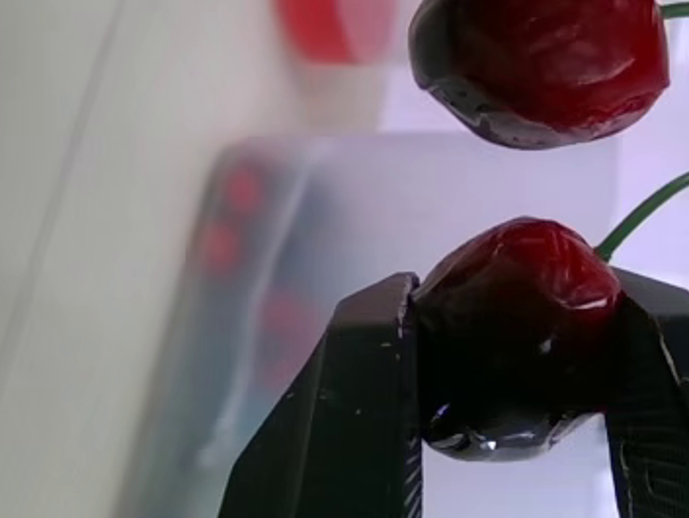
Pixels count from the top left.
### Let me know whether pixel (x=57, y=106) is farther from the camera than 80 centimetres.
nope

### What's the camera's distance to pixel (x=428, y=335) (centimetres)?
That's 8.9 centimetres.

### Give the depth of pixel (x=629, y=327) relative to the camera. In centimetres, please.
It's about 8.2 centimetres away.

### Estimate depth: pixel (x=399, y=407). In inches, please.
I'd say 2.7 inches.

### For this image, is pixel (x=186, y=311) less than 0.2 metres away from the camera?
nope

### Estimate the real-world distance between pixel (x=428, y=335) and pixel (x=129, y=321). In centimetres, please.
Straight line: 31.1 centimetres.

